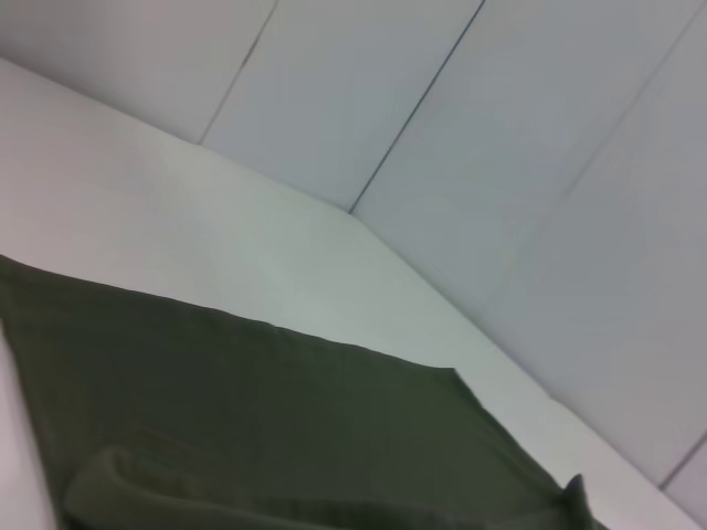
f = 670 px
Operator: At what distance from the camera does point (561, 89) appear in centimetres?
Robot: 116.9
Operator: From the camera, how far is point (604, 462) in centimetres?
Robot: 86.7
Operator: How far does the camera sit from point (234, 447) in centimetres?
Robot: 39.7
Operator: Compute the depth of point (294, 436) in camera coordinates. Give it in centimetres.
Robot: 45.0
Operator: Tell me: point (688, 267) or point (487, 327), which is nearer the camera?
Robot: point (688, 267)
